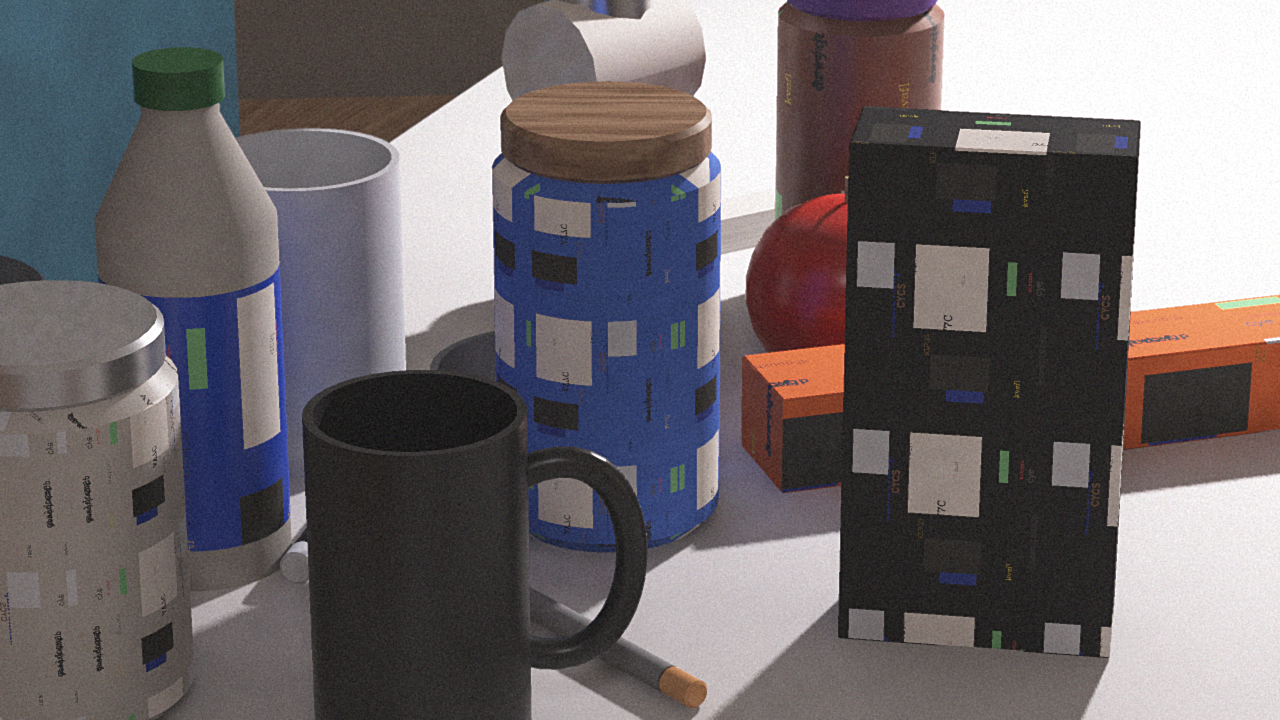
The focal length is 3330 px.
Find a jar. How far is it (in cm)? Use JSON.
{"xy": [612, 298], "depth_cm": 112.5}
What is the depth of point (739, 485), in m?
1.221
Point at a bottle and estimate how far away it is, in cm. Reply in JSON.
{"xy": [213, 306], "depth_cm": 110.2}
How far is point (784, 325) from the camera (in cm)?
128.0
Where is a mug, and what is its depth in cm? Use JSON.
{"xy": [440, 549], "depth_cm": 98.3}
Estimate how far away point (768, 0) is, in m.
1.835
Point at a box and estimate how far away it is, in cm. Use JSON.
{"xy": [985, 377], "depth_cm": 106.0}
